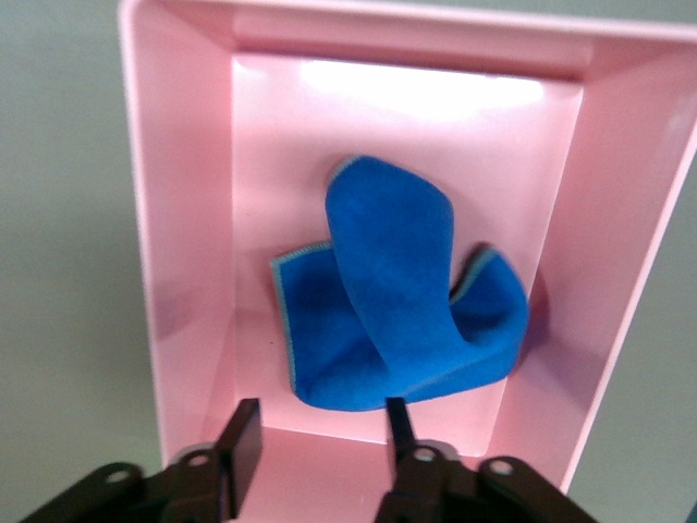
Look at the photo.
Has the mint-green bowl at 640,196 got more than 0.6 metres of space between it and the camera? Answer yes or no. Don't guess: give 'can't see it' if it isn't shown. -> can't see it
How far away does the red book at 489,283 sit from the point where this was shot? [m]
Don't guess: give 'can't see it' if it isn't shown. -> can't see it
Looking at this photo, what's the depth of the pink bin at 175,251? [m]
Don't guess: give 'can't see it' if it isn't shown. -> 0.235 metres
